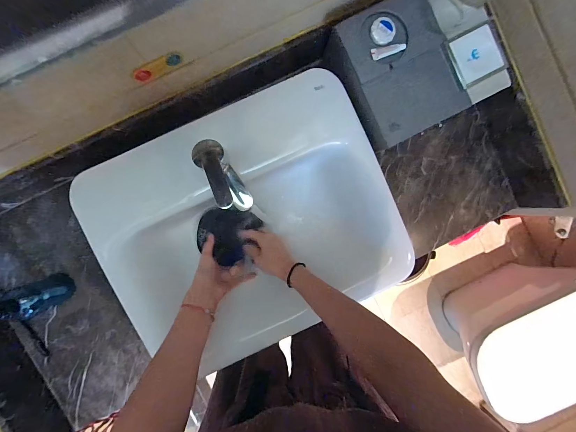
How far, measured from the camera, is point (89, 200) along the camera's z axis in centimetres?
48.2

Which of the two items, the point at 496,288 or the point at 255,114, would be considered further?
the point at 496,288

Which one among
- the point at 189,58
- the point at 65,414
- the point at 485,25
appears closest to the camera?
the point at 189,58

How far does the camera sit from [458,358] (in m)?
1.273

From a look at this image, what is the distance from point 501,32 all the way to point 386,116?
0.270m

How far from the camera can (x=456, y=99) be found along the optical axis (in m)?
0.487

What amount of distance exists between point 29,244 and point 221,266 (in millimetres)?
421

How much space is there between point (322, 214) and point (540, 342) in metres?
1.179

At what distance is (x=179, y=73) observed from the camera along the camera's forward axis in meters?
0.437

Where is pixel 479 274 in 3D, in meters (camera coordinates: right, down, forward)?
(0.906, 0.279, 1.285)

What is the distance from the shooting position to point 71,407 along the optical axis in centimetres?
60.1

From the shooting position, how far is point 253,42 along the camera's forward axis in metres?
0.457

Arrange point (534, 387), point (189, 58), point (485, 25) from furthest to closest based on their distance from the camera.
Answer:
1. point (534, 387)
2. point (485, 25)
3. point (189, 58)

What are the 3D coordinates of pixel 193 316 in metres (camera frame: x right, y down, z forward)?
(-0.152, 0.161, 0.435)

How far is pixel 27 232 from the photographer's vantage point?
1.907 ft

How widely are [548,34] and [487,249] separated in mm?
1099

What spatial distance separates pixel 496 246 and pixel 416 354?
50.54 inches

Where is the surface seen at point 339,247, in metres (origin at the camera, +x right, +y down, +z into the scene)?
(0.112, 0.069, 0.587)

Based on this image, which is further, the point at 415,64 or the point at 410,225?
the point at 410,225

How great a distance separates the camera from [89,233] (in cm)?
49.1

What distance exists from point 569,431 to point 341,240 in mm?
1274

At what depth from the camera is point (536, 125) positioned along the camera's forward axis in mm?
524

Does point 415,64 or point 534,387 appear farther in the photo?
point 534,387
